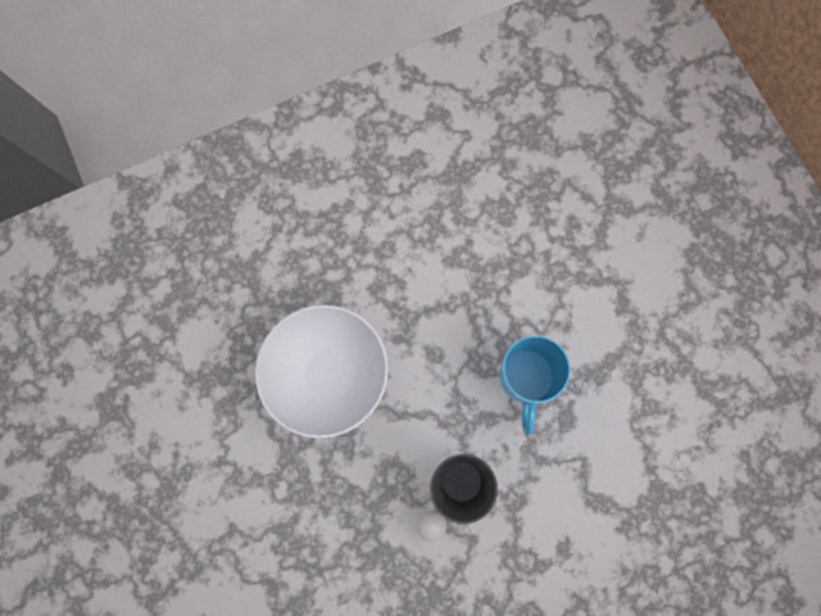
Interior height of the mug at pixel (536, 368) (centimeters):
10
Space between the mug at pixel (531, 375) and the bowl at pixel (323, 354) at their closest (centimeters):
15
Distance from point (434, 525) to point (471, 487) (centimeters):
8
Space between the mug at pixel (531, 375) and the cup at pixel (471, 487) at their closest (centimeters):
7
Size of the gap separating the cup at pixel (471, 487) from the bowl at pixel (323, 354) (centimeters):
11
